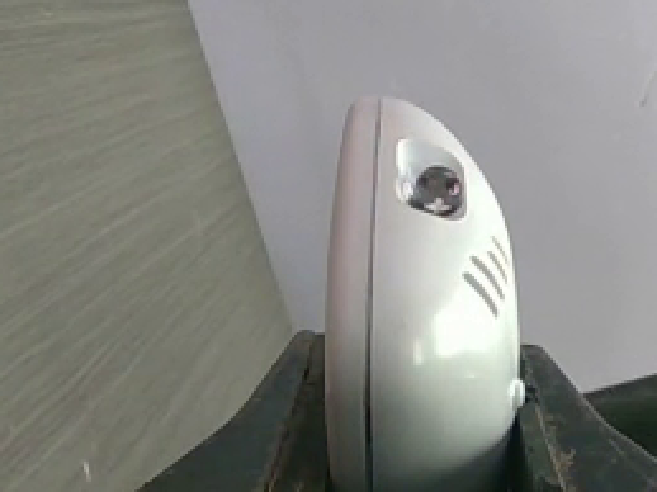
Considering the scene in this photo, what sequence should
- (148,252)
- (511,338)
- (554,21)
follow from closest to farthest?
(511,338) < (148,252) < (554,21)

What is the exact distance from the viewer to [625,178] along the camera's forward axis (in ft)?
2.478

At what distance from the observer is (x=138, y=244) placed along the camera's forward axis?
545 millimetres

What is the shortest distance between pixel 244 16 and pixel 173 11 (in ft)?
0.257

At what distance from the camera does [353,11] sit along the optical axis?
2.465ft

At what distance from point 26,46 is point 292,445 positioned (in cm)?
41.6

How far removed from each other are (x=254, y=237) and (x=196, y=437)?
0.227 m

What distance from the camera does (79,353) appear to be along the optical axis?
0.452 metres

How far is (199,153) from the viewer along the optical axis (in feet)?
2.213

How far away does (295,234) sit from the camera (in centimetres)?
79.9

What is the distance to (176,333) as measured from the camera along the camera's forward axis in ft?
1.849

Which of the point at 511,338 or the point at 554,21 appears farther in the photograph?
the point at 554,21

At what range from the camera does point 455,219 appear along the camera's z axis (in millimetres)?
102

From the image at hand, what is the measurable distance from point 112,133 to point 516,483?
470 mm

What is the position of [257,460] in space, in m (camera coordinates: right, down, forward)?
(-0.007, 0.021, 0.097)

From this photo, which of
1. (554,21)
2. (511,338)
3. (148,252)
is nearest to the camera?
(511,338)

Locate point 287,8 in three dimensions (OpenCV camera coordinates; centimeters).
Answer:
(-2.9, -17.9, 75.7)

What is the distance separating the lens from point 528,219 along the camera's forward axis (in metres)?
0.773

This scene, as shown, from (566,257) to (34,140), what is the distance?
1.482 feet

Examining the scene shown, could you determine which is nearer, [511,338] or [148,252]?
[511,338]

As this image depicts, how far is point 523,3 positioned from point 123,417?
1.439 feet

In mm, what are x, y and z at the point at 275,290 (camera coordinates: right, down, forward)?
(-38, 33, 766)
